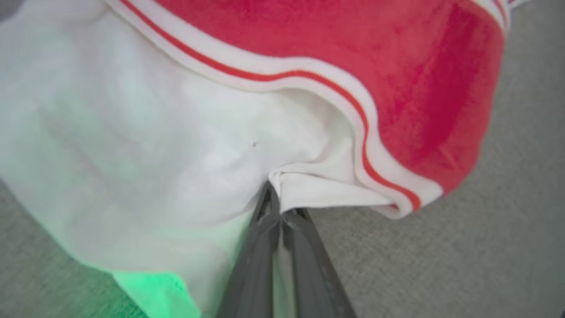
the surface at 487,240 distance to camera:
9.6 centimetres
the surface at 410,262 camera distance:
9.0 centimetres
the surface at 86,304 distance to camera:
7.9 centimetres
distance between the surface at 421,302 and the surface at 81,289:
13.9 centimetres
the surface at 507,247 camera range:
9.8 centimetres
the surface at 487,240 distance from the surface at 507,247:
1.4 centimetres
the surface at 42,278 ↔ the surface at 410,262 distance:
15.1 centimetres
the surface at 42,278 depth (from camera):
8.1 centimetres
